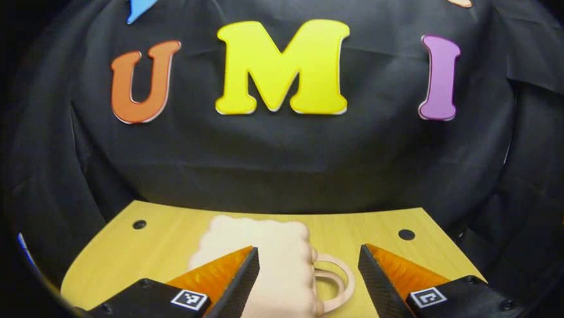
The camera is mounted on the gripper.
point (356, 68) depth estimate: 442 mm.
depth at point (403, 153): 503 mm.
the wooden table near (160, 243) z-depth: 449 mm.
